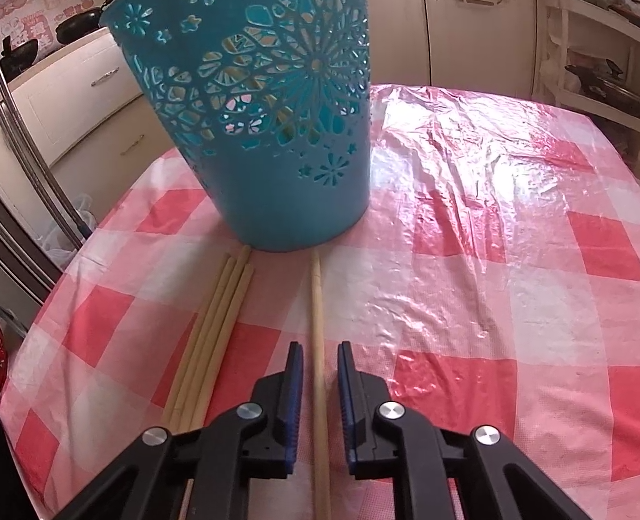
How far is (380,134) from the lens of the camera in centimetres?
25.6

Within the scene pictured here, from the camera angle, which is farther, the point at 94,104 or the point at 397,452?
the point at 94,104

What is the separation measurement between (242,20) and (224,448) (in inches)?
5.15

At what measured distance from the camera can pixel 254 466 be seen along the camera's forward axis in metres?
0.06

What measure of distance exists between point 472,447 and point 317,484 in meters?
0.06

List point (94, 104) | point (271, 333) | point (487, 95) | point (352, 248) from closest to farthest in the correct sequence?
point (271, 333), point (352, 248), point (487, 95), point (94, 104)

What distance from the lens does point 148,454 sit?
56 millimetres

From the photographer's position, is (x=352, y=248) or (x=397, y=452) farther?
(x=352, y=248)

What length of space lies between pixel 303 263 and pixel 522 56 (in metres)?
1.06

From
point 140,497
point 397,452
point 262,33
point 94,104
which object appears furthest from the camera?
point 94,104

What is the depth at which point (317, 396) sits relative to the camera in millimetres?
118

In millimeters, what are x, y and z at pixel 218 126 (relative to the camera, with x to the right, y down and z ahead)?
(-42, -56, 115)

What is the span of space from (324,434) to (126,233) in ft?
0.76

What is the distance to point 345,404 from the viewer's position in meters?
0.09

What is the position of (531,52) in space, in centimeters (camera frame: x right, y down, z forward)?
(67.2, -68.2, 64.1)

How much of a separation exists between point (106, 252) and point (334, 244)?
19.8 cm

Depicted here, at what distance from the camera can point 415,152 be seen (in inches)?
8.94

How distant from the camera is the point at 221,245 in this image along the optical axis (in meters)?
0.20

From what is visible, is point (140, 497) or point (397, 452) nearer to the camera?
point (140, 497)

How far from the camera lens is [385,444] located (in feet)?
0.23

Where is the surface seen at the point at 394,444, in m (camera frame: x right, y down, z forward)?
(0.020, 0.048, 0.069)

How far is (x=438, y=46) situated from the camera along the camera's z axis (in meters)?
0.78

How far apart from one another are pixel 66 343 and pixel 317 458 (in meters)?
0.19
